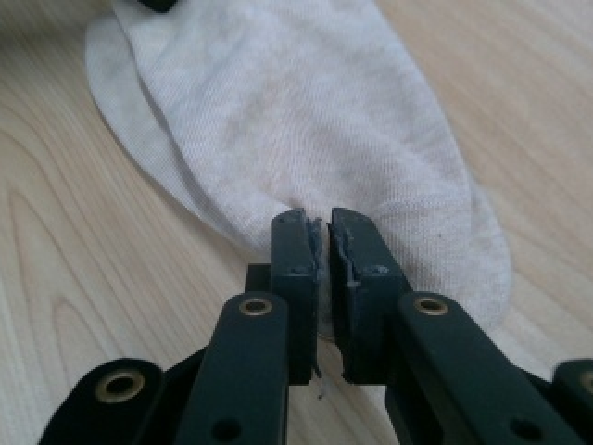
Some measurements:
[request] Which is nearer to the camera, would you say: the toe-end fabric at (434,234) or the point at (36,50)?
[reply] the toe-end fabric at (434,234)
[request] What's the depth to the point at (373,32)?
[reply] 141 millimeters
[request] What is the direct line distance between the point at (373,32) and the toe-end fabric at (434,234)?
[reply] 84 millimeters
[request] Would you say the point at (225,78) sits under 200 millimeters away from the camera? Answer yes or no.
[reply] yes
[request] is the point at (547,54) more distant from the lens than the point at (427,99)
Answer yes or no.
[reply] yes
